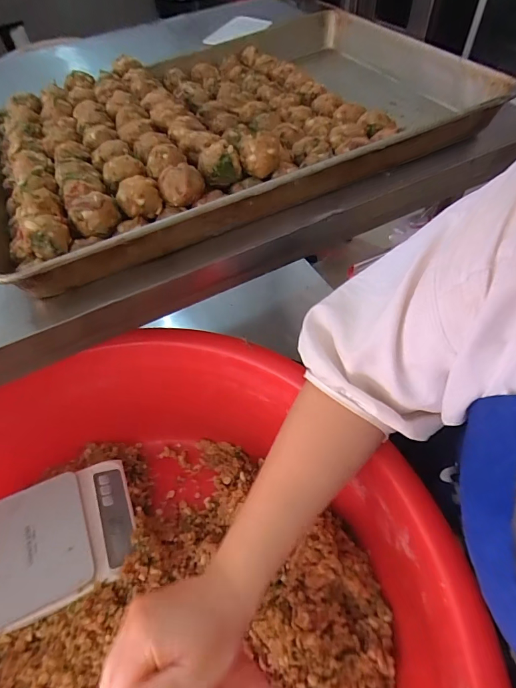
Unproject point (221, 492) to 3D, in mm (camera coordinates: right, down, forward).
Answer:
(-52, 211, 541)

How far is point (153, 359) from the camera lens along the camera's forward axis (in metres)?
0.490

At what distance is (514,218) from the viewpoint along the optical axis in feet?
0.679

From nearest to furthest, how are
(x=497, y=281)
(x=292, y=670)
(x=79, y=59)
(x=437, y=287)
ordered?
1. (x=497, y=281)
2. (x=437, y=287)
3. (x=292, y=670)
4. (x=79, y=59)

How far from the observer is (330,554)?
0.388 meters

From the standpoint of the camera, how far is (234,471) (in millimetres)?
543

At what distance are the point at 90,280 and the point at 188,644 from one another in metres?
0.312

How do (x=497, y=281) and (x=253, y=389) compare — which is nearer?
(x=497, y=281)

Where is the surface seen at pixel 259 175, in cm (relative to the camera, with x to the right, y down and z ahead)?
(0.1, -17.5, 39.1)

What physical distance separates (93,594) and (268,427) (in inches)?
10.89

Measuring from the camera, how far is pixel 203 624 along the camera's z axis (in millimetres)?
275

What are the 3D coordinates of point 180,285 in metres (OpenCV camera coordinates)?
(-0.080, -0.060, 0.386)

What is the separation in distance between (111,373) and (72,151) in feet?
0.884

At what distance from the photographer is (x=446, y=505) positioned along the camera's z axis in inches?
15.00

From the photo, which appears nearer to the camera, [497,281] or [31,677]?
[497,281]

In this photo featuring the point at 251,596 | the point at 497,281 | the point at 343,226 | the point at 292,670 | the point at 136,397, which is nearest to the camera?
the point at 497,281

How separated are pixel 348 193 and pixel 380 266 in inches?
5.36

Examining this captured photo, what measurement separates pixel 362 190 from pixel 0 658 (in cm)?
64.8

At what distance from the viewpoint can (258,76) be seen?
0.550 m

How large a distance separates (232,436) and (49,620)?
29.8 centimetres

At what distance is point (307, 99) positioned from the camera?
0.504m

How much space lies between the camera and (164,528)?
0.521m

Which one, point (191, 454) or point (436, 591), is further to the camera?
point (191, 454)
